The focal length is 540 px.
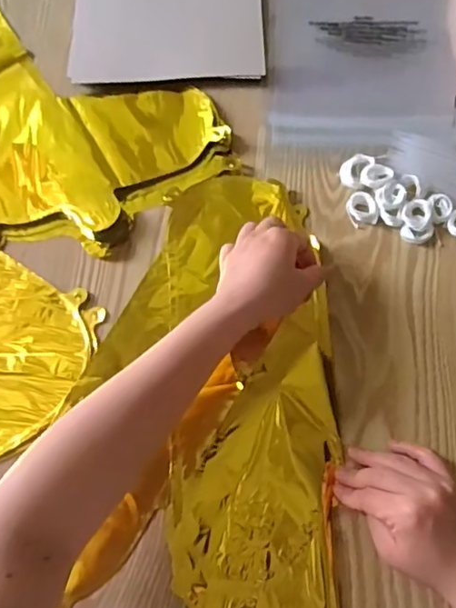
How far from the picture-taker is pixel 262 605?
377mm

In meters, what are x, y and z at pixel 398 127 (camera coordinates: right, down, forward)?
(0.171, -0.171, 0.543)

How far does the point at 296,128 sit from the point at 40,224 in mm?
265

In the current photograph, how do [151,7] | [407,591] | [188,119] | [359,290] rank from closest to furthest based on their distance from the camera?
[407,591], [359,290], [188,119], [151,7]

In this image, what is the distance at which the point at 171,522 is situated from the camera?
0.414 meters

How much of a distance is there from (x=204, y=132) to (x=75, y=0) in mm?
230

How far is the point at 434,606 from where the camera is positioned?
36.2 centimetres

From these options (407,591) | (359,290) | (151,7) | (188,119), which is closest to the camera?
(407,591)

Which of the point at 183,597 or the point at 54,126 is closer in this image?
the point at 183,597

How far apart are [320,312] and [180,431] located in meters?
0.159

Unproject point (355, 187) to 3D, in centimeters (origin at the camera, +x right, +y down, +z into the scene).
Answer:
(12.3, -10.8, 51.7)

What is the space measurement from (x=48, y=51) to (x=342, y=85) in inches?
12.13

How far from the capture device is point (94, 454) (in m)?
0.338

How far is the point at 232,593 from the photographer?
0.383 meters

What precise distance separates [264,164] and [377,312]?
18.6cm

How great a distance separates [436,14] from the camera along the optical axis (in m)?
0.609

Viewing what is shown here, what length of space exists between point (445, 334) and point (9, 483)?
0.354 metres

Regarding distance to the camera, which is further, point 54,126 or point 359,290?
point 54,126

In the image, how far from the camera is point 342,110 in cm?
56.2

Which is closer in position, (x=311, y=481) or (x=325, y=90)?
(x=311, y=481)

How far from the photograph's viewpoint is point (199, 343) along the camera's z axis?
0.380 metres

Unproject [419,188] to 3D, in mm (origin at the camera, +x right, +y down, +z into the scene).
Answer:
(181, -106, 504)

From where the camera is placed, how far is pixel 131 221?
0.532 meters
